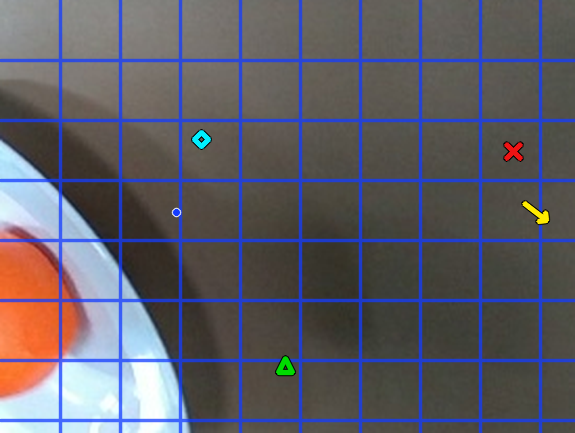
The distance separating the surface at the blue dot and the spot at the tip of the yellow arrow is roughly 14.1 cm.
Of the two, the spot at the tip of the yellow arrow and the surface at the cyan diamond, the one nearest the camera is the spot at the tip of the yellow arrow.
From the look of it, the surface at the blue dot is 30.5 cm from the camera.
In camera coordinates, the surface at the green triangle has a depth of 31.0 cm.
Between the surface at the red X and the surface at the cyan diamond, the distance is 10.9 cm.
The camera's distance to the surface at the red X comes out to 21.6 cm.
